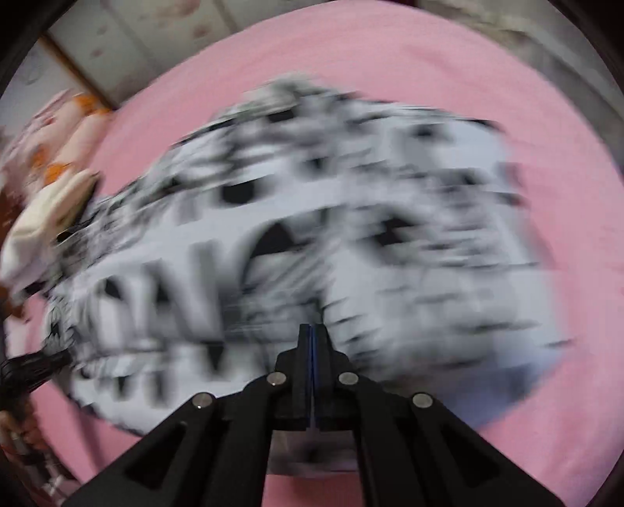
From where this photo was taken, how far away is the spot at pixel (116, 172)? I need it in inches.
~15.5 inches

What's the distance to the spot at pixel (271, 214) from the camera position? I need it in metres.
~0.148 metres

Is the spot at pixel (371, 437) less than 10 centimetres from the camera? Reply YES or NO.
YES

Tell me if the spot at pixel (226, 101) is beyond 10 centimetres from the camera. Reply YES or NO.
YES

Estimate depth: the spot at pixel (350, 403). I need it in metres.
~0.073 metres

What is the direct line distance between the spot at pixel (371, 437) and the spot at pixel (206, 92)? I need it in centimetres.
~56.9 centimetres

